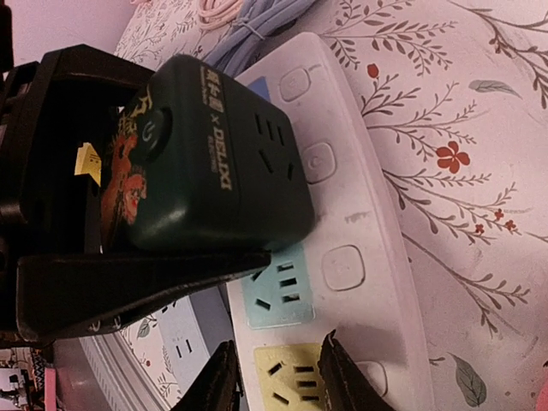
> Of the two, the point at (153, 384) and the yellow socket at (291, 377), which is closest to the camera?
Measured from the camera, the closer of the point at (153, 384) and the yellow socket at (291, 377) is the yellow socket at (291, 377).
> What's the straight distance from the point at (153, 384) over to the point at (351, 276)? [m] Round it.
The distance of the point at (153, 384) from the point at (351, 276) is about 0.23 m.
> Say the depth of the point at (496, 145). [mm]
The range from the camera to the point at (496, 145) is 95 mm.
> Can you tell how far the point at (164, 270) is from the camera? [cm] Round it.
The camera sees the point at (164, 270) at a depth of 7 cm.
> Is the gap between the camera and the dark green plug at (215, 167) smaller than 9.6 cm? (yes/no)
yes
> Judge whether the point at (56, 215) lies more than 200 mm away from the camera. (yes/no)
no
